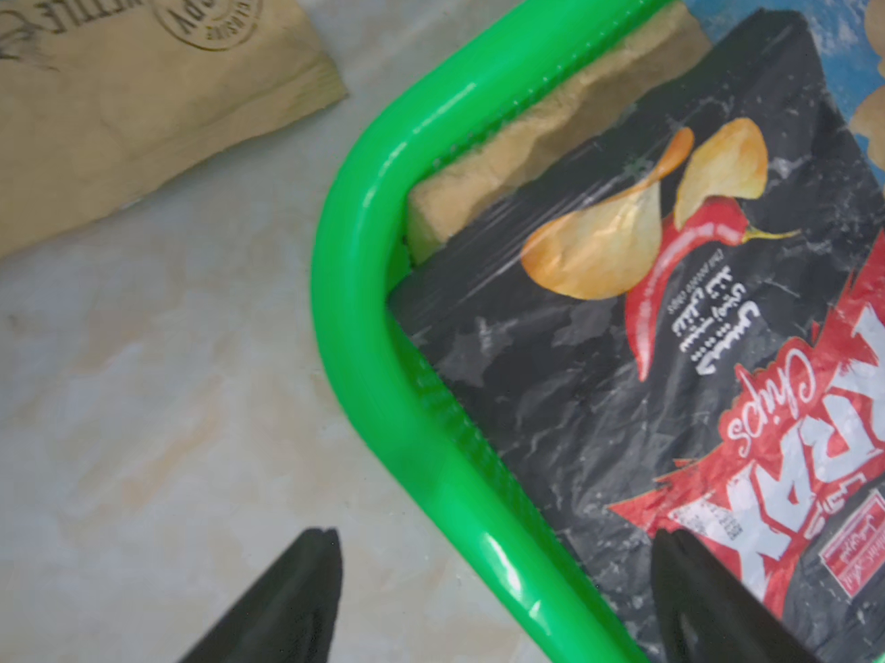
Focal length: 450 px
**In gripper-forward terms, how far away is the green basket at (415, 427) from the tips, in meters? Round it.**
About 0.04 meters

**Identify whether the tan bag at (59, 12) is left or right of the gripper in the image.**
Left

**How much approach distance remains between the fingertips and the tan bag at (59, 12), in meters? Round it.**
About 0.14 meters

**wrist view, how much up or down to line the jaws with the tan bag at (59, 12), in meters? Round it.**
Up by 0.10 meters

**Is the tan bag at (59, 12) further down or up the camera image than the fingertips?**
Up

